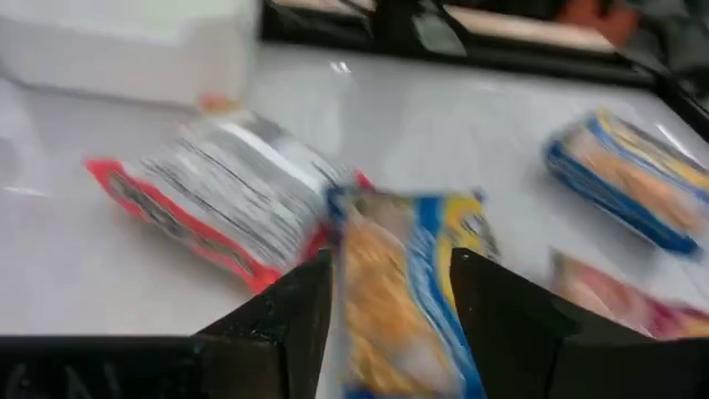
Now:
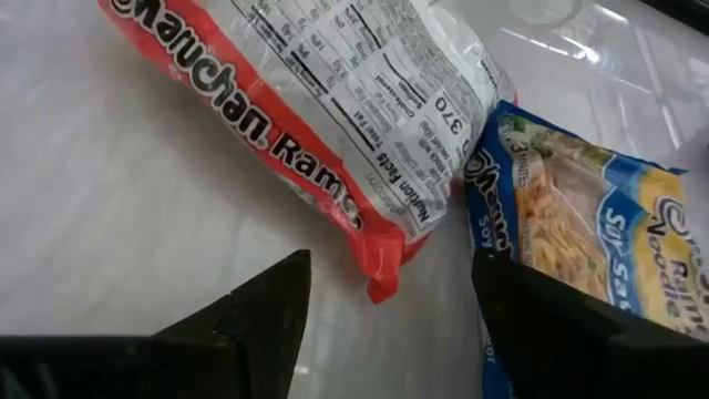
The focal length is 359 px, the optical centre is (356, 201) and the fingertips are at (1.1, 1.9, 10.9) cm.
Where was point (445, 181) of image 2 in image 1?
[294, 239]
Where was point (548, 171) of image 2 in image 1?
[370, 216]
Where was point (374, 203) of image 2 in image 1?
[258, 260]
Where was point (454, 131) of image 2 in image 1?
[295, 212]
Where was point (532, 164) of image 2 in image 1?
[355, 217]
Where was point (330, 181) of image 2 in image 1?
[230, 253]
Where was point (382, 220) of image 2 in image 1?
[262, 267]
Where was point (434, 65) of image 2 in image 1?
[277, 179]
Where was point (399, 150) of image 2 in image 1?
[263, 230]
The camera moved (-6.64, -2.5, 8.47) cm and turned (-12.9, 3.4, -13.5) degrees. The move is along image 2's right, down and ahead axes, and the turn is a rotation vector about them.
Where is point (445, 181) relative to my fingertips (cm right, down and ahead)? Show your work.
Match in image 1: (294, 239)
Lens distortion: small
With the camera's turn undone = (294, 239) rotated by (12.9, -3.4, 13.5) degrees = (274, 140)
Parallax in x = 274 − 445 = -171 px
Pixels from centre = 274 − 356 = -82 px
Depth = (focal length × move right − pixels from centre × move ahead) / parallax = (359 × (-6.64) − (-82) × 8.47) / (-171) = (-2383.76 − (-694.54)) / (-171) = -1689.22 / (-171) = 9.9 cm
Right of the camera = (x − centre x) × depth / focal length = (445 − 356) × 9.9 / 359 = 2.5 cm
Down from the camera = (y − centre y) × depth / focal length = (181 − 201) × 9.9 / 359 = -0.6 cm
From the fingertips = (right, down, depth) − fingertips = (2.5, -0.6, 9.9) − (1.1, 1.9, 10.9) = (1.4, -2.5, -1.0) cm
Between the fingers? no
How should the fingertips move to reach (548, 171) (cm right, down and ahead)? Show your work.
Match in image 1: (370, 216)
Lens distortion: small
With the camera's turn undone = (370, 216) rotated by (12.9, -3.4, 13.5) degrees = (355, 136)
Parallax in x = 355 − 548 = -193 px
Pixels from centre = 355 − 356 = -1 px
Depth = (focal length × move right − pixels from centre × move ahead) / parallax = (359 × (-6.64) − (-1) × 8.47) / (-193) = (-2383.76 − (-8.47)) / (-193) = -2375.29 / (-193) = 12.3 cm
Right of the camera = (x − centre x) × depth / focal length = (548 − 356) × 12.3 / 359 = 6.6 cm
Down from the camera = (y − centre y) × depth / focal length = (171 − 201) × 12.3 / 359 = -1.0 cm
From the fingertips = (right, down, depth) − fingertips = (6.6, -1.0, 12.3) − (1.1, 1.9, 10.9) = (5.5, -2.9, 1.4) cm
Between the fingers? no
